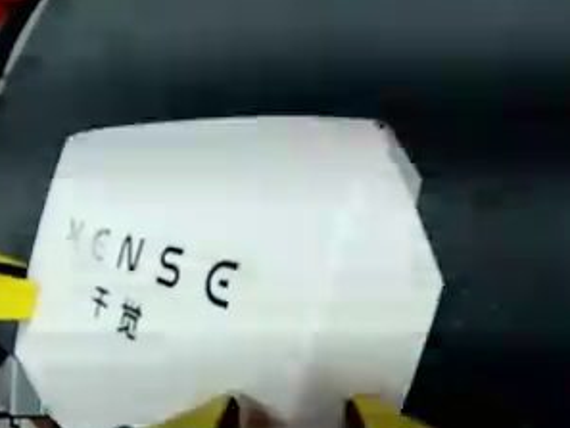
<question>what is distance of the box at pixel (240, 267) to the camera
In centimetres, please. Tell me briefly.</question>
<answer>13.3 centimetres from the camera.</answer>
<question>what is distance of the spot at pixel (215, 54) to the camera
In centimetres, please. Tell me briefly.</question>
<answer>23.3 centimetres from the camera.</answer>
<question>what is distance of the spot at pixel (273, 263) to the camera
In centimetres, please. Tell me briefly.</question>
<answer>12.7 centimetres from the camera.</answer>
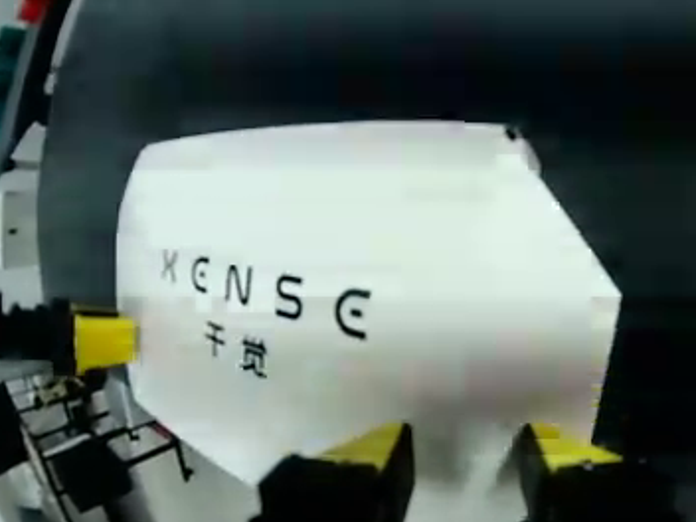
<question>what is distance of the box at pixel (356, 293) to the camera
In centimetres, please. Tell me briefly.</question>
<answer>13.2 centimetres from the camera.</answer>
<question>what is distance of the spot at pixel (669, 252) to the camera
In centimetres, please. Tell me briefly.</question>
<answer>10.7 centimetres from the camera.</answer>
<question>what is distance of the spot at pixel (171, 406) to the camera
In centimetres, please. Tell me briefly.</question>
<answer>20.1 centimetres from the camera.</answer>
